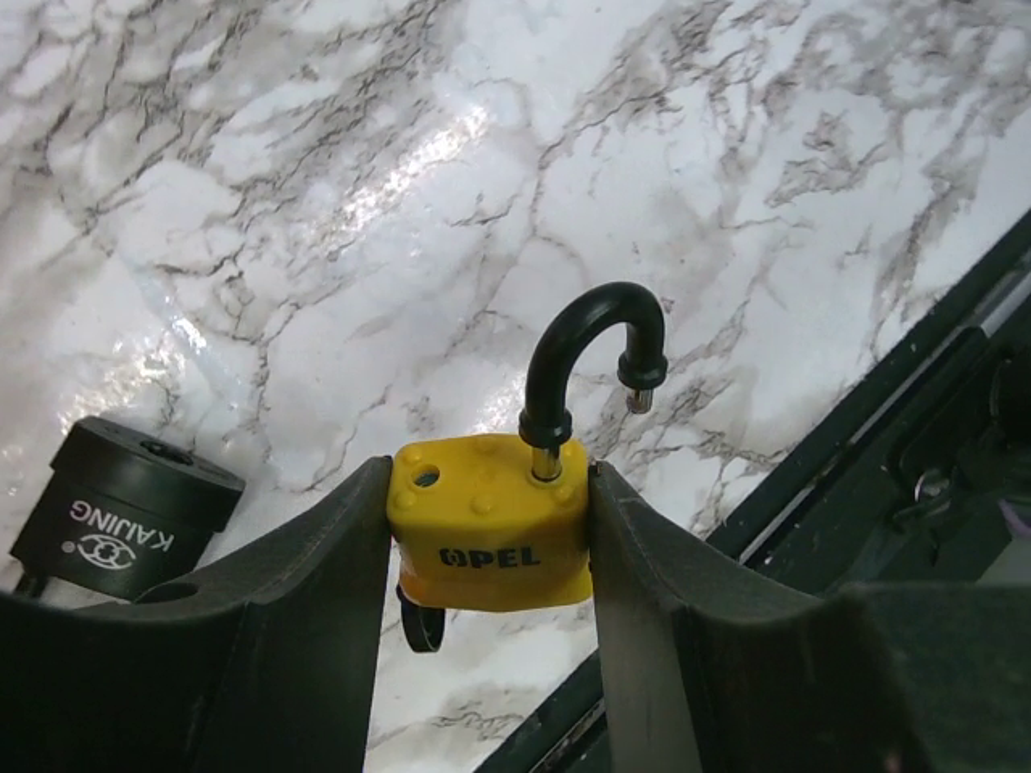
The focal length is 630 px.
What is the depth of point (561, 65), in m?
0.28
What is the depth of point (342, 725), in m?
0.10
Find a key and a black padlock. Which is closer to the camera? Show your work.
Key: at (416, 620), depth: about 16.9 cm
Black padlock: at (129, 500), depth: about 20.2 cm
Comparison: 16.9 < 20.2
Closer: key
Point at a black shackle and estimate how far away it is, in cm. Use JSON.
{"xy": [561, 343], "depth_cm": 11.2}
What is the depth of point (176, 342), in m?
0.23
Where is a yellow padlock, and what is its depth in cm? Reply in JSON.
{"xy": [488, 532], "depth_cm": 13.0}
